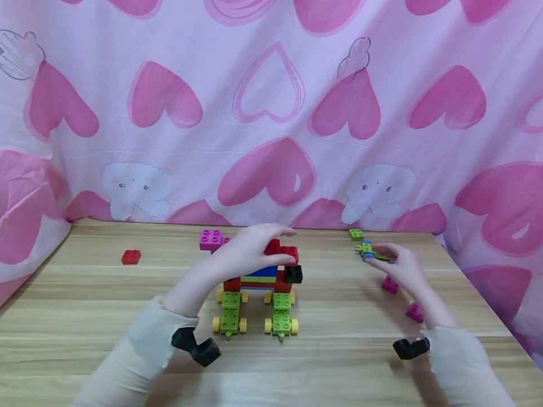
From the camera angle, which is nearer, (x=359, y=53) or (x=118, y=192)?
(x=359, y=53)

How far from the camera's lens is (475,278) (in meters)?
0.661

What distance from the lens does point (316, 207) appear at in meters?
0.697

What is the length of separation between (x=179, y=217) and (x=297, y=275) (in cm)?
38.8

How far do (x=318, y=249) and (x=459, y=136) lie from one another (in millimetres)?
433

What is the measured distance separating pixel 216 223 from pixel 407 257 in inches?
18.11

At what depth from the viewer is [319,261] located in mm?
651

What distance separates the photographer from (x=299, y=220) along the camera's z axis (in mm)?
714

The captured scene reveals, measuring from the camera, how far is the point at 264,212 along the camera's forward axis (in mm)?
700

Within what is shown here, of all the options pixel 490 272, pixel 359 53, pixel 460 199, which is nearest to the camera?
pixel 359 53

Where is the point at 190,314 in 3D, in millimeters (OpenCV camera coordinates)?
(-104, 157, 333)

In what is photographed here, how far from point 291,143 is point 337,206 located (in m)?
0.230

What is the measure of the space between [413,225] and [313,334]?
0.466m

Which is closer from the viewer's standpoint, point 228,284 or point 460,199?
point 228,284

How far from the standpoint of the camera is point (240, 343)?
47.0cm

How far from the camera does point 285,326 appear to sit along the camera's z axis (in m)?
0.481

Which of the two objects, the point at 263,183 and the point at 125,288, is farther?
the point at 263,183

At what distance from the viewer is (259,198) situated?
0.684 metres

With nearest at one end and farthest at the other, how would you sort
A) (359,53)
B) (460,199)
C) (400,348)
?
(400,348) → (359,53) → (460,199)

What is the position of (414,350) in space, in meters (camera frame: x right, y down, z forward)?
(0.222, 0.252, 0.414)

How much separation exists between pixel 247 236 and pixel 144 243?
40.9cm

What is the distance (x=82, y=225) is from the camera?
67.9 centimetres

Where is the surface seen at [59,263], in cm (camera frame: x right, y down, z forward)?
(-47.3, 14.8, 57.5)
